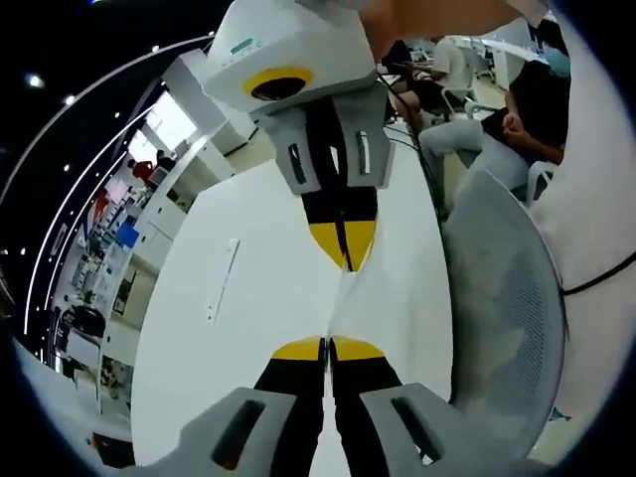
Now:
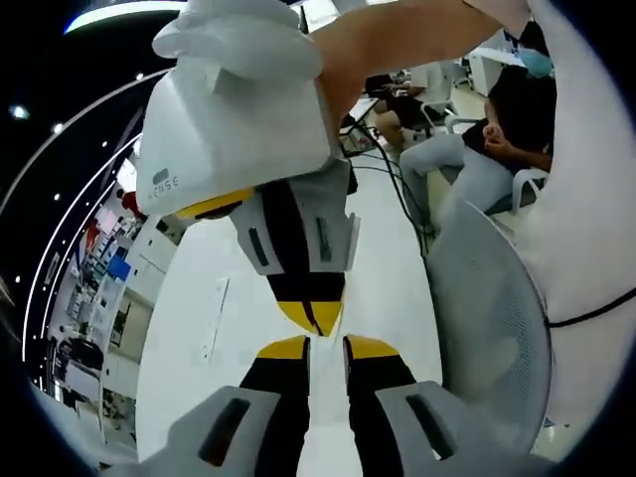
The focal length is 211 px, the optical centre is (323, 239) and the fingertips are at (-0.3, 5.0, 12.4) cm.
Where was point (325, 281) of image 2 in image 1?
[361, 197]
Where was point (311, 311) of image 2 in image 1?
[344, 234]
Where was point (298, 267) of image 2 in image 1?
[336, 182]
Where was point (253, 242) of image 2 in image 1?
[292, 159]
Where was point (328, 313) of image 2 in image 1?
[360, 240]
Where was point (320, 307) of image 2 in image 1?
[353, 229]
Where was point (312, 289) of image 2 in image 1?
[348, 206]
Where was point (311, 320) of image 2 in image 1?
[342, 247]
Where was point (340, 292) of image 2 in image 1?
[374, 213]
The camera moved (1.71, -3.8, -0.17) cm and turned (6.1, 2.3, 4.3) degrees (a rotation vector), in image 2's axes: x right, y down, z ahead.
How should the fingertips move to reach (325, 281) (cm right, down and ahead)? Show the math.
Match in image 1: (361, 197)
Lens distortion: small
With the camera's turn undone = (361, 197) rotated by (-6.1, -2.3, -4.3) degrees = (349, 218)
Shift in y = 218 - 281 = -63 px
Pixels from centre = 218 - 239 = -21 px
Depth = (focal length × move down - pixels from centre × move ahead) / shift = (211 × (-3.8) - (-21) × (-0.17)) / (-63) = (-801.8 - 3.57) / (-63) = -805.37 / (-63) = 12.8 cm
Right of the camera = (x - centre x) × depth / focal length = (325 - 323) × 12.8 / 211 = 0.1 cm
Down from the camera = (y - centre y) × depth / focal length = (281 - 239) × 12.8 / 211 = 2.5 cm
From the fingertips = (right, down, depth) - fingertips = (0.1, 2.5, 12.8) - (-0.3, 5.0, 12.4) = (0.4, -2.5, 0.4) cm
Between the fingers? no
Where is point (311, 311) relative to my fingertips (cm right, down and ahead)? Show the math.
Match in image 1: (344, 234)
Lens distortion: small
With the camera's turn undone = (344, 234) rotated by (-6.1, -2.3, -4.3) degrees = (336, 255)
Shift in y = 255 - 311 = -56 px
Pixels from centre = 255 - 239 = 16 px
Depth = (focal length × move down - pixels from centre × move ahead) / shift = (211 × (-3.8) - 16 × (-0.17)) / (-56) = (-801.8 - (-2.72)) / (-56) = -799.08 / (-56) = 14.3 cm
Right of the camera ≈ -0.9 cm
Down from the camera ≈ 5.1 cm
From the fingertips = (right, down, depth) - fingertips = (-0.9, 5.1, 14.3) - (-0.3, 5.0, 12.4) = (-0.6, 0.1, 1.9) cm
Between the fingers? no
